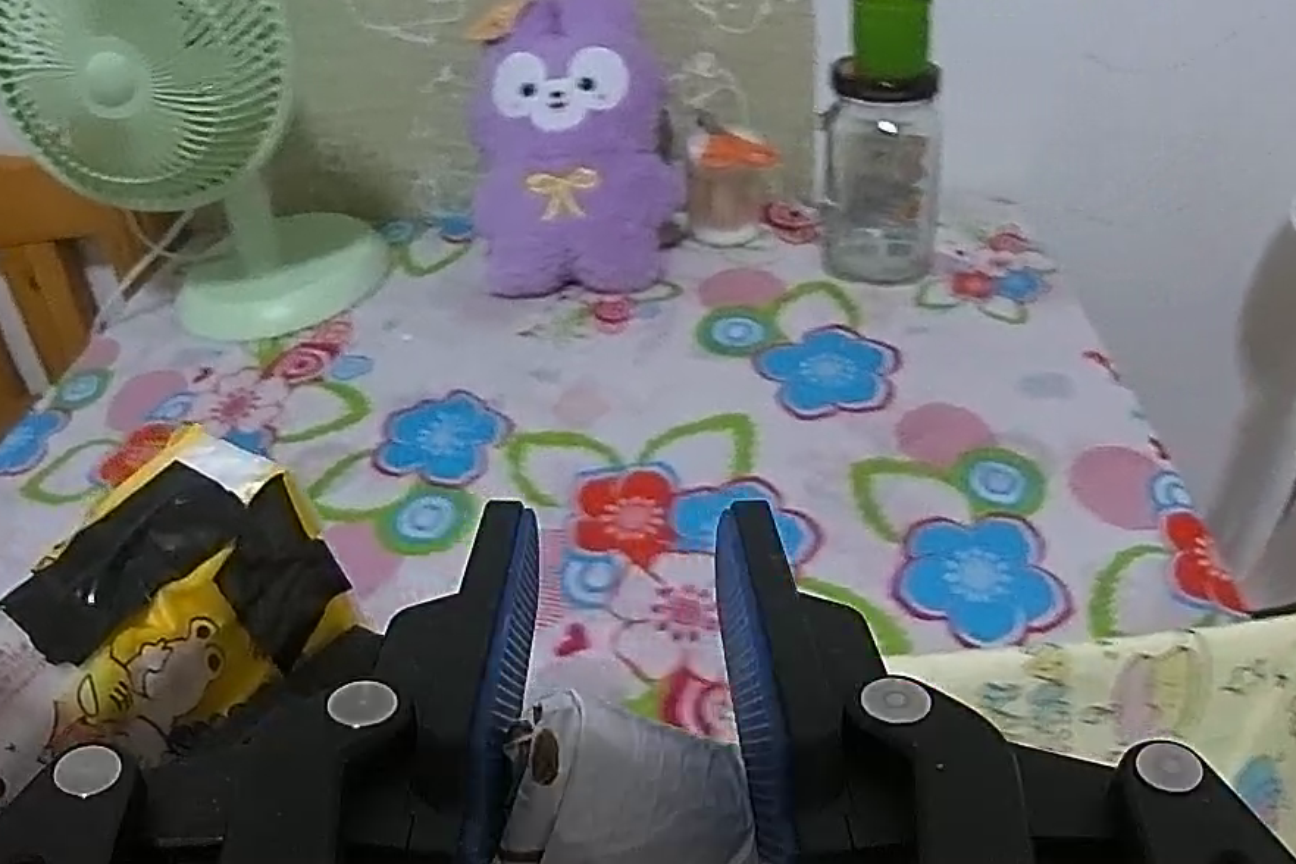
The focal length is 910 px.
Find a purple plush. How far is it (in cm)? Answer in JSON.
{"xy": [576, 193], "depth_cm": 57.9}
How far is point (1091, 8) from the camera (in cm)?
61.1
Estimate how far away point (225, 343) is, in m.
0.589
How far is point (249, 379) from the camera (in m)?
0.547
